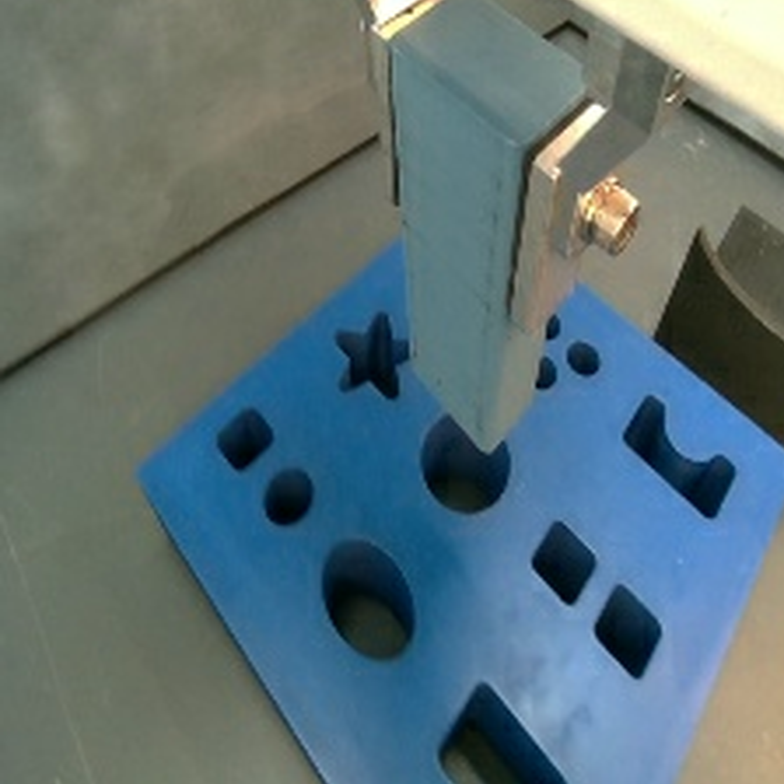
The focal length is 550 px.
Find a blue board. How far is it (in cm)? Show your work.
Location: (575, 607)
Opposite edges: (290, 724), (688, 376)
Size in the image = sqrt((688 - 290)**2 + (724 - 376)**2) = 529 px
True size ~ 23.1 cm
Distance from the camera = focal length * true size / size in the image = 550 * 23.1 / 529 = 24.0 cm
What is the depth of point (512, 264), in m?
0.140
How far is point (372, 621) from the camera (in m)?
0.268
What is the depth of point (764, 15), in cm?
6.9
